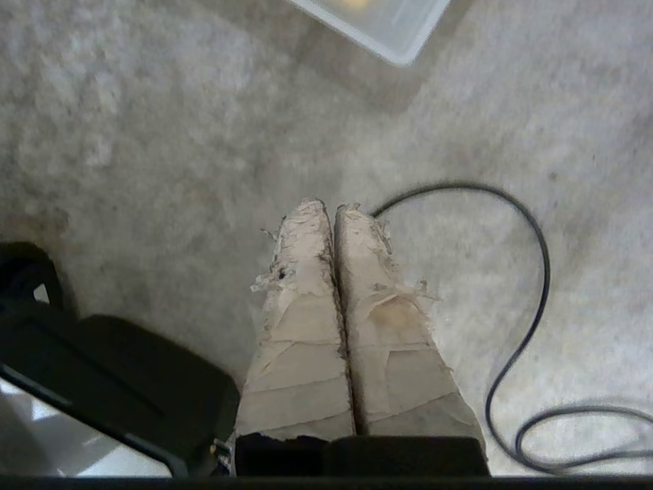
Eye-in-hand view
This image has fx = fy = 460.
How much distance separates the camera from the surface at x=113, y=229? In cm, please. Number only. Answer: 48.4
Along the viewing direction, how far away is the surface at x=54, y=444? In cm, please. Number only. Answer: 28.1
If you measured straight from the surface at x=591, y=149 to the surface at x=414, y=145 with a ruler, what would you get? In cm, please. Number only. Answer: 17.6
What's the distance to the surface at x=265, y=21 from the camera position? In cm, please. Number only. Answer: 42.4
